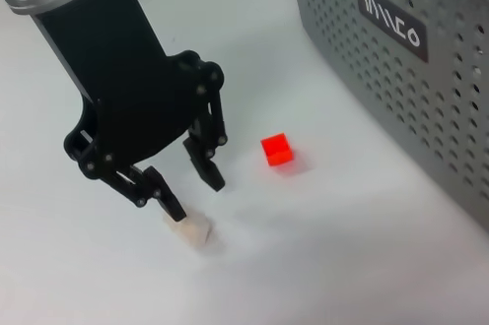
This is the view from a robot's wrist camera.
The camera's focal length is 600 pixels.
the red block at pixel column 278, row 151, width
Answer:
0.6 inches
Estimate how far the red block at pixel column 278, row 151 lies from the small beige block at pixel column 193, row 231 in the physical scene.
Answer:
2.9 inches
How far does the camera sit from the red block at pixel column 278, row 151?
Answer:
14.5 inches
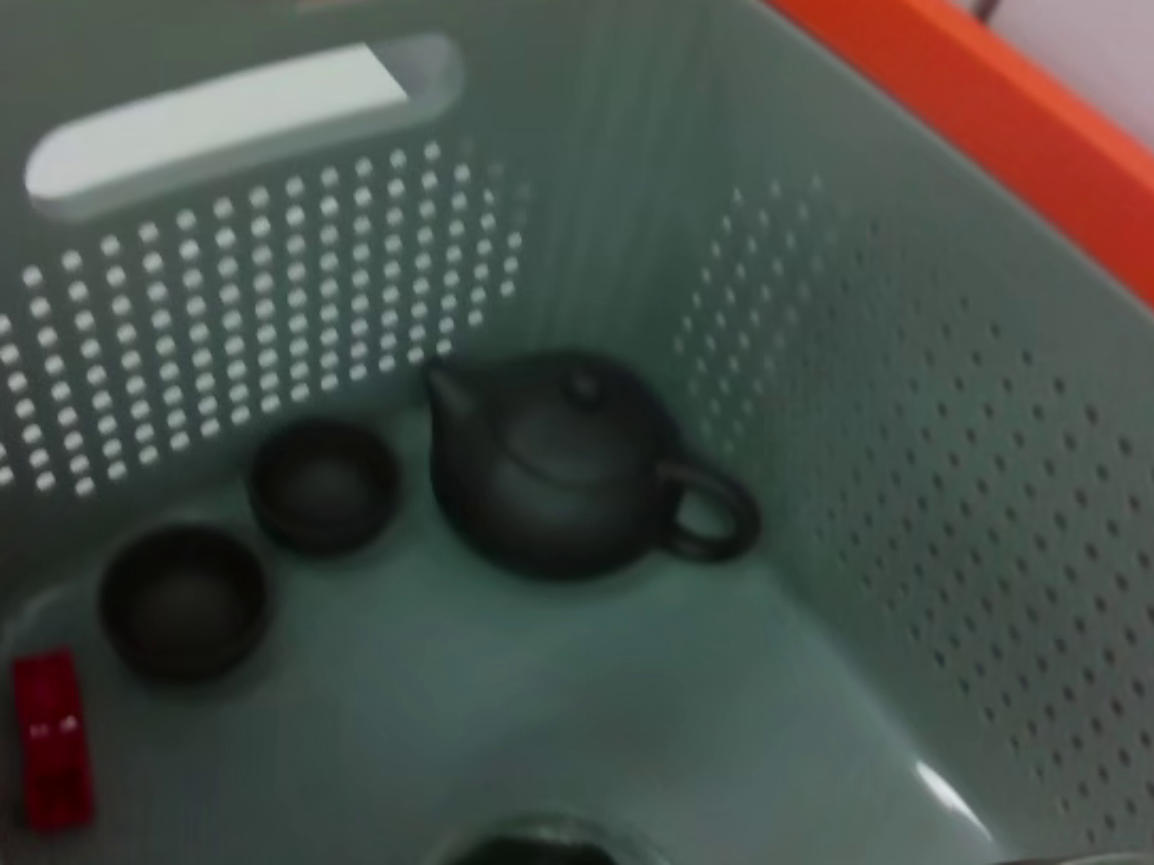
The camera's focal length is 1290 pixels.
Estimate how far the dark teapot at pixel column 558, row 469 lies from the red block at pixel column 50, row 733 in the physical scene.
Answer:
6.3 inches
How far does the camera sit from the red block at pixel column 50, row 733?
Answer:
13.9 inches
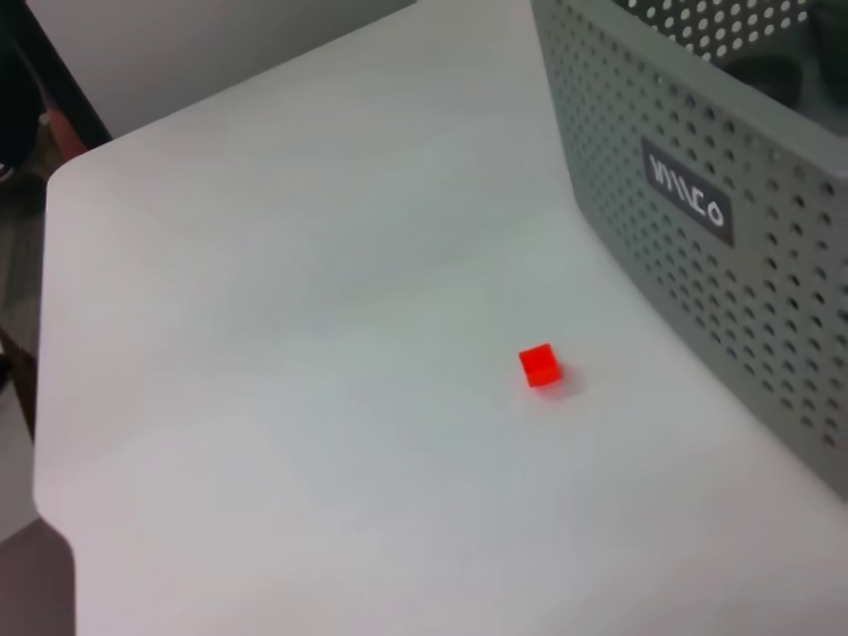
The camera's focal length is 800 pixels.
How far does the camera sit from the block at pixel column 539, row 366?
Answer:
14.8 inches
